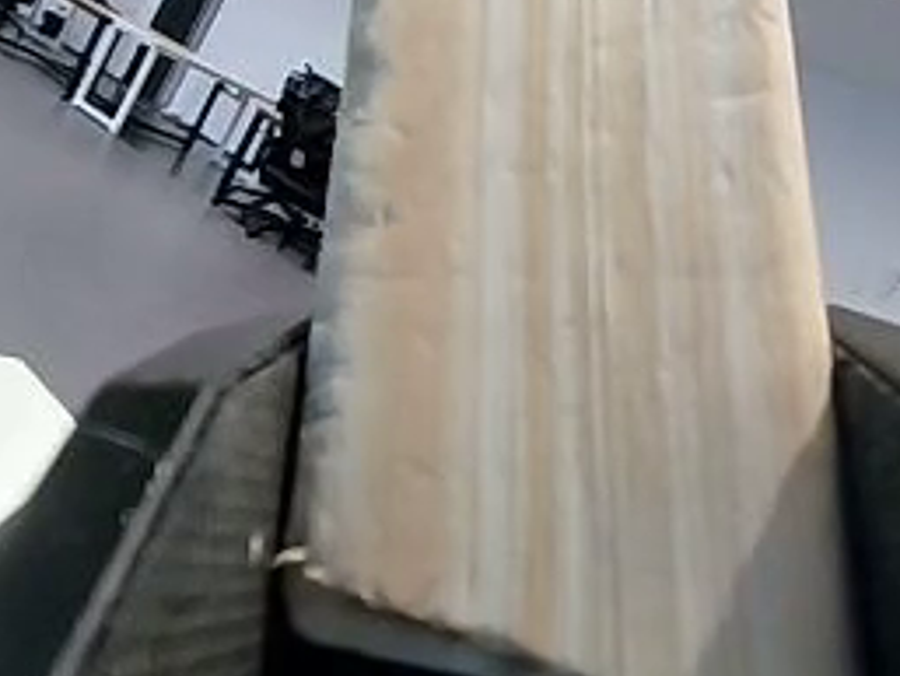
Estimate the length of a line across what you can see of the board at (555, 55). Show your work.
True size ≈ 3.8 cm
Edge pixels: (352, 70), (789, 38)
Size in pixels = sqrt((789 - 352)^2 + (70 - 38)^2) = 438 px
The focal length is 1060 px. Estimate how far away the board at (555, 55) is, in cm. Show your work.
Depth = focal length * true size / size in pixels = 1060 * 3.8 / 438 = 9.2 cm
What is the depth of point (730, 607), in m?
0.073
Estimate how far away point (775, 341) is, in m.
0.081
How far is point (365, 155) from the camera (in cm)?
8.6
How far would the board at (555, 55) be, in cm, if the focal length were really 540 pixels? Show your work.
Depth = focal length * true size / size in pixels = 540 * 3.8 / 438 = 4.7 cm
